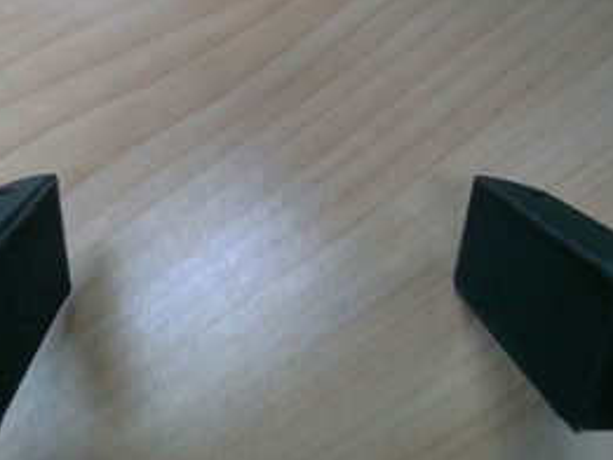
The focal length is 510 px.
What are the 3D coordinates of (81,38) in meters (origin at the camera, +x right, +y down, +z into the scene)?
(-0.059, -0.050, 0.124)

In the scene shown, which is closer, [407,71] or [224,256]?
[224,256]

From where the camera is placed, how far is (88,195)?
108 millimetres

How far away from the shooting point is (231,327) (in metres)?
0.100

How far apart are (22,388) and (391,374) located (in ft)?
0.231

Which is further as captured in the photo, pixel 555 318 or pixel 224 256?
pixel 224 256

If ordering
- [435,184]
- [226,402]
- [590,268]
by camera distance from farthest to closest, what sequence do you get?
[435,184]
[226,402]
[590,268]

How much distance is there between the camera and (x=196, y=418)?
0.093m

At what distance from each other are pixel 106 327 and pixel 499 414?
0.076 meters

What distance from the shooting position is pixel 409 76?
12.7 cm

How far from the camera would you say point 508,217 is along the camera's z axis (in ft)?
0.281

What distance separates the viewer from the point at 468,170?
118mm

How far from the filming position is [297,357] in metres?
0.099

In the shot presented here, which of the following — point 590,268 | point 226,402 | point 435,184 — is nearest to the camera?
point 590,268

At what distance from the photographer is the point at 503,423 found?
9.8 cm

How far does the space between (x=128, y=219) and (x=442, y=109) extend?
0.252ft

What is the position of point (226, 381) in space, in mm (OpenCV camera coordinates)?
(-15, 29, 96)

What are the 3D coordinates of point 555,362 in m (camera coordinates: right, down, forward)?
(0.036, 0.019, 0.080)

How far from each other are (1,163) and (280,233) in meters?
0.067

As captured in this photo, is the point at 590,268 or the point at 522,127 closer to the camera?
the point at 590,268

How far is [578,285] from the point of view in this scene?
75mm

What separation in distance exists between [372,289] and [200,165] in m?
0.046

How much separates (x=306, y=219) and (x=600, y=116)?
0.240ft
